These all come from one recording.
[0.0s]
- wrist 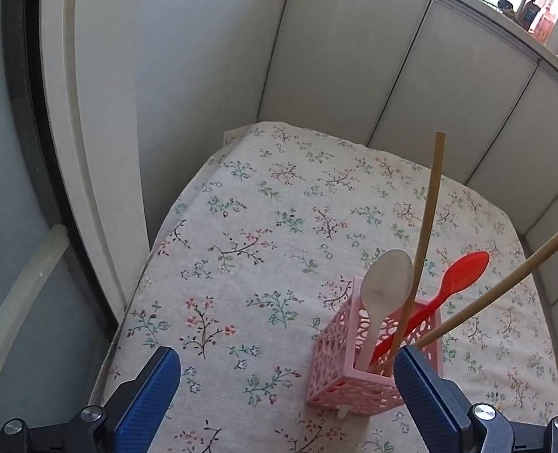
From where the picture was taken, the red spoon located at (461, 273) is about 8.1 inches away.
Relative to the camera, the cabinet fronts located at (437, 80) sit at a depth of 32.1 inches.
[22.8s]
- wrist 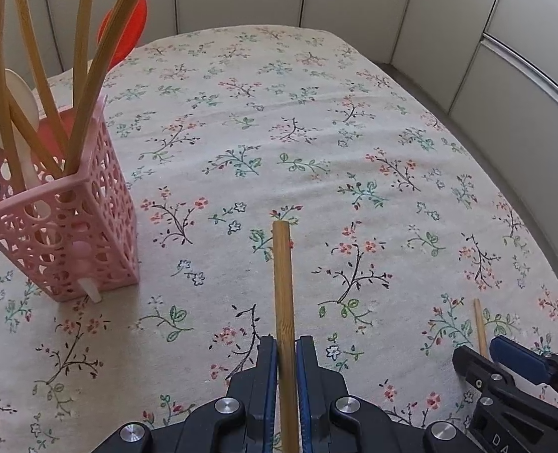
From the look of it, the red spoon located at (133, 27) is 5.3 inches from the camera.
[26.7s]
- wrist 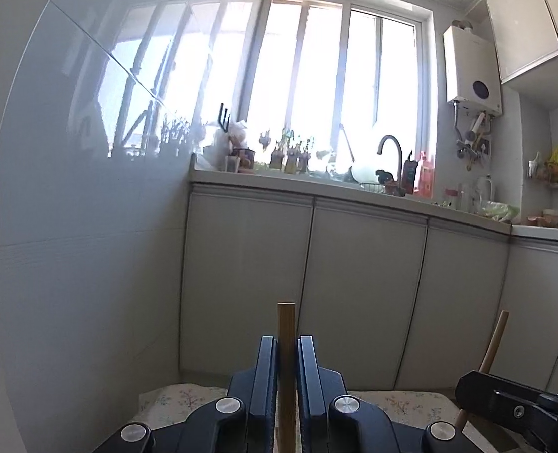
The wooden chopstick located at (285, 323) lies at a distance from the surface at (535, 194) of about 68.4 inches.
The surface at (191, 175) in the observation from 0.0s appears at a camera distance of 26.7 inches.
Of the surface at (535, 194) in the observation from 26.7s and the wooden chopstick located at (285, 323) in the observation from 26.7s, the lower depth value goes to the wooden chopstick located at (285, 323) in the observation from 26.7s.
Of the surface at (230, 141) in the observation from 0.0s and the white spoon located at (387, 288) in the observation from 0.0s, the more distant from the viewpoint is the surface at (230, 141) in the observation from 0.0s.
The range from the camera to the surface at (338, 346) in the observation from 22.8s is 6.9 inches.
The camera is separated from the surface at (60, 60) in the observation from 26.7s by 11.4 inches.
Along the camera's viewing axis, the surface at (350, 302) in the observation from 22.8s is 7.7 inches out.
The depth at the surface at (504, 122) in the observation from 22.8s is 26.3 inches.
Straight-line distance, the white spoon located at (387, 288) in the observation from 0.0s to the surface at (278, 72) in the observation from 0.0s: 37.3 inches.
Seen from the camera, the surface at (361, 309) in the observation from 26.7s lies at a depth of 38.8 inches.
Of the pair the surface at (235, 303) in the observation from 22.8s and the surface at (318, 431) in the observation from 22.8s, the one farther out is the surface at (235, 303) in the observation from 22.8s.
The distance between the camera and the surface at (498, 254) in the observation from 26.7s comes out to 38.8 inches.
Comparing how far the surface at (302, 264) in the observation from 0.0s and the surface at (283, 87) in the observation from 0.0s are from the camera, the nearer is the surface at (302, 264) in the observation from 0.0s.
